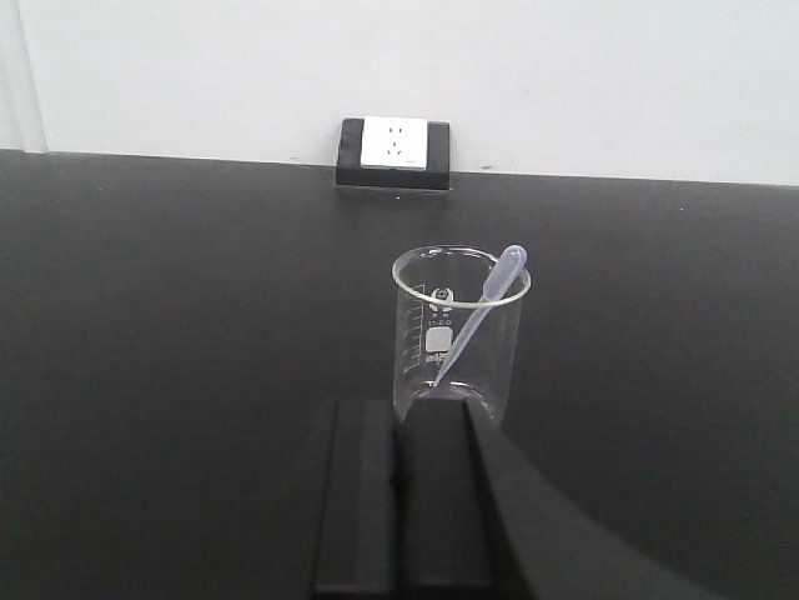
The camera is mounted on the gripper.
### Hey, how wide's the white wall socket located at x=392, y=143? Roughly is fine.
8 cm

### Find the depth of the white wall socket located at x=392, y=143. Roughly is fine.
80 cm

